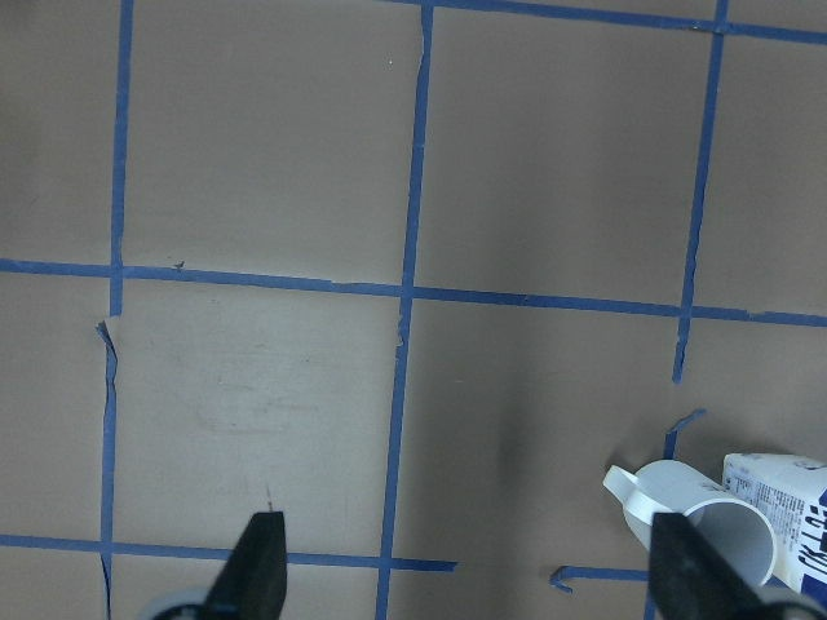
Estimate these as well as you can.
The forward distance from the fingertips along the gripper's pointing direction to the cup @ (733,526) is 30.3 centimeters.
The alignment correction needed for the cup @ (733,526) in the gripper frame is 23.7 centimeters right and 14.8 centimeters down.
